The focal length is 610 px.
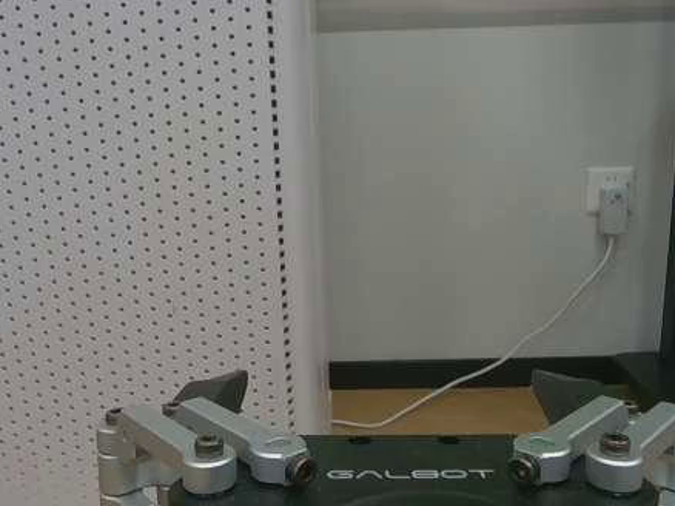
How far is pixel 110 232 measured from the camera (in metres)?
0.636

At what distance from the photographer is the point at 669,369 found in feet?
3.435

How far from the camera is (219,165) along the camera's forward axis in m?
0.614

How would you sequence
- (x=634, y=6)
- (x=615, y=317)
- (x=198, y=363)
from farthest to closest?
(x=615, y=317) → (x=634, y=6) → (x=198, y=363)

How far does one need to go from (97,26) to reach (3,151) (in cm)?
16.1

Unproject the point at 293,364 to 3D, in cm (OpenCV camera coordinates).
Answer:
(-4.7, 12.2, 66.4)

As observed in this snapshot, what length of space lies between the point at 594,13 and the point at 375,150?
45.6 centimetres

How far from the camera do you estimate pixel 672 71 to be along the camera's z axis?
41.62 inches

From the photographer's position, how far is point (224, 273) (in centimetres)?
64.0

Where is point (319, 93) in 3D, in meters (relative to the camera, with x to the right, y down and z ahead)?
(-0.030, -0.286, 1.086)

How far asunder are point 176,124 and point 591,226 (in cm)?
83.2

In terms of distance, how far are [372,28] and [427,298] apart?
1.688 ft

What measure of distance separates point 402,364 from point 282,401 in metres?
0.577

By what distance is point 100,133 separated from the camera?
2.009 feet

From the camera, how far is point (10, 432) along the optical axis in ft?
2.280

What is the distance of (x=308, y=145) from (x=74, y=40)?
0.248 m

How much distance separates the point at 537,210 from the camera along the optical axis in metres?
1.131

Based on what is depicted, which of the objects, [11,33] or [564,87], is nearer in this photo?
[11,33]

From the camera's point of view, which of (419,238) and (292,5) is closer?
(292,5)

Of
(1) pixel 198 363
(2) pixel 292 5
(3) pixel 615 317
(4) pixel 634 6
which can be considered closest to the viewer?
(2) pixel 292 5

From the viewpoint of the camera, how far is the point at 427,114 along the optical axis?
3.614ft

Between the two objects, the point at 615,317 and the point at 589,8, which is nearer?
the point at 589,8

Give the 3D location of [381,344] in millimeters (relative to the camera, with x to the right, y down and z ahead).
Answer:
(90, 183, 1213)
